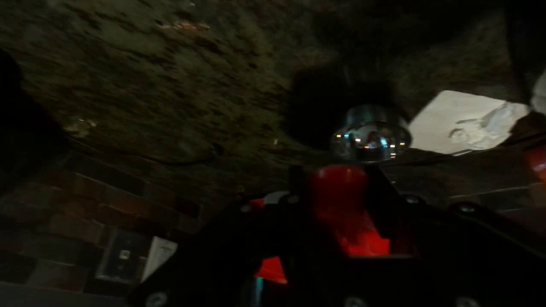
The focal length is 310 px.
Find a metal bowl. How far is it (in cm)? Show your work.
Location: (370, 140)
Edges: (338, 129), (410, 139)
Span in pixels = sqrt((410 - 338)**2 + (139 - 129)**2) = 73 px
Real span ~ 10.6 cm
Depth = focal length * real span / span in pixels = 310 * 10.6 / 73 = 45.0 cm
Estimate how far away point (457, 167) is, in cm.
64.0
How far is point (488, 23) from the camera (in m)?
0.350
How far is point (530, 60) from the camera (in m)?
0.350
